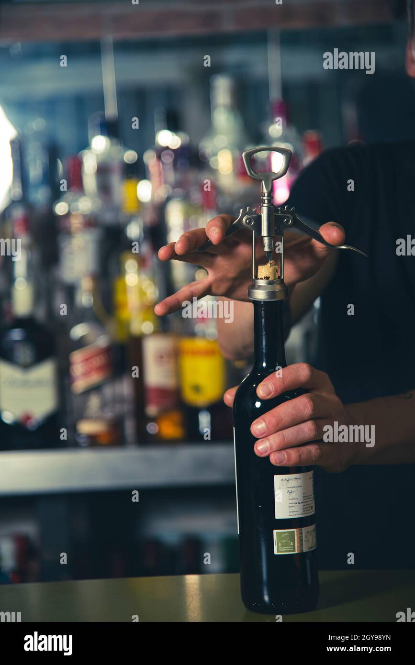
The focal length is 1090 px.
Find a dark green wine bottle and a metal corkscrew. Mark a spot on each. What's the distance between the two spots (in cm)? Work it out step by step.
Dark green wine bottle: at (271, 492), depth ≈ 103.9 cm
Metal corkscrew: at (271, 231), depth ≈ 102.5 cm
Gap across the image ≈ 24.7 cm
Depth gap = 103.9 - 102.5 = 1.4 cm
Distance = sqrt(gap across the image^2 + depth gap^2) = sqrt(24.7^2 + 1.4^2) = 24.7 cm
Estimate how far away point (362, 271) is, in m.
1.466
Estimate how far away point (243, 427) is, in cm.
106.2
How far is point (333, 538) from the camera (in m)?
1.442
